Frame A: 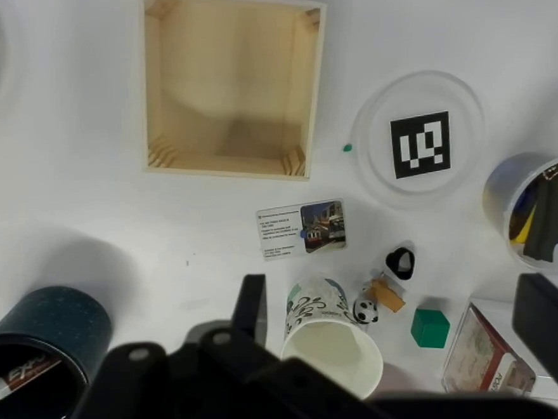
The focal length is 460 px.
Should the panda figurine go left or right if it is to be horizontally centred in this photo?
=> left
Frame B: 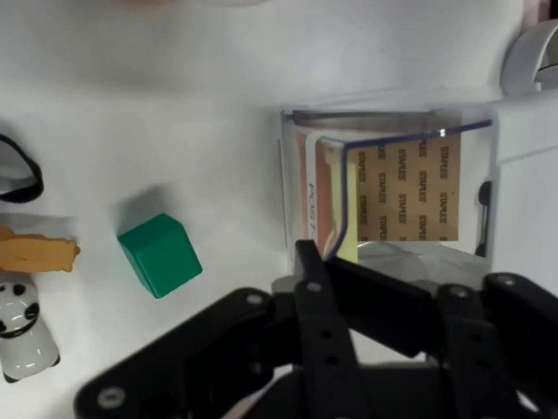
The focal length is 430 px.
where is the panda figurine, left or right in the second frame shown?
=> left
